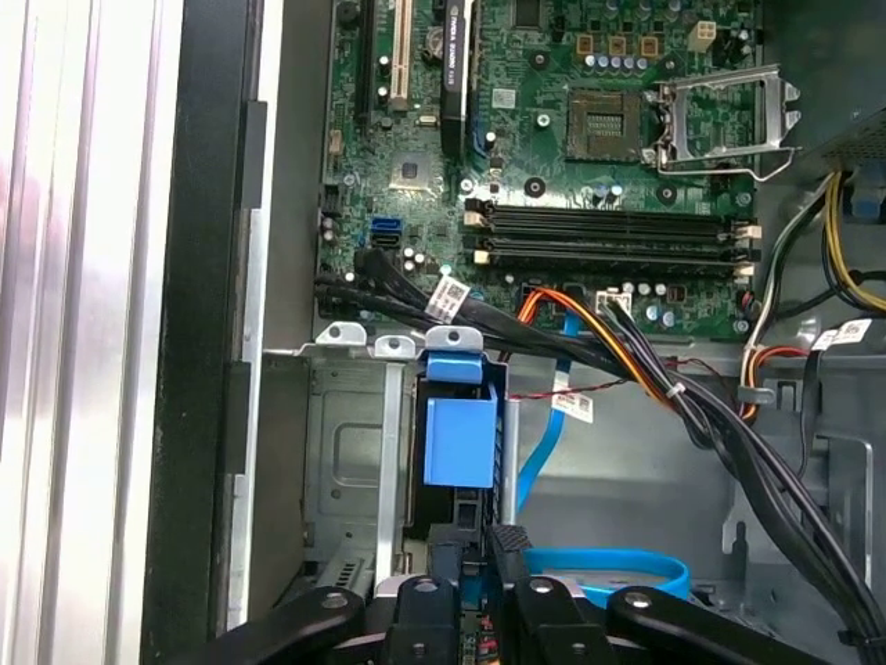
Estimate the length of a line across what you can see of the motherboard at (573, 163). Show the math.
Physical span: about 23.2 cm
Edge pixels: (325, 154), (751, 170)
Span in the image = sqrt((751 - 325)^2 + (170 - 154)^2) = 426 px
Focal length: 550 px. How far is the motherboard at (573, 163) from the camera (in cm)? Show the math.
Depth = focal length * physical span / span in the image = 550 * 23.2 / 426 = 30.0 cm
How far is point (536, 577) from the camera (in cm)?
12.1
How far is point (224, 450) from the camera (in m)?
0.15
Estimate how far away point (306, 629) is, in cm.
9.7
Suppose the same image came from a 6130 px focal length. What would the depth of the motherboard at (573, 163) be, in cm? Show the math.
Depth = focal length * physical span / span in the image = 6130 * 23.2 / 426 = 333.8 cm
